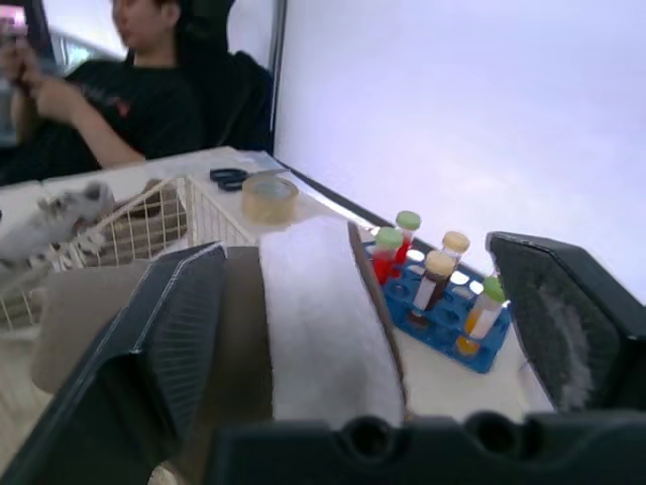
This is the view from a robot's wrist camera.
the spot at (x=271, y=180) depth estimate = 74.3 cm
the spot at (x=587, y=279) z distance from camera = 6.8 cm
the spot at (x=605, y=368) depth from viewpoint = 6.2 cm
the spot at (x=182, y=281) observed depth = 7.8 cm
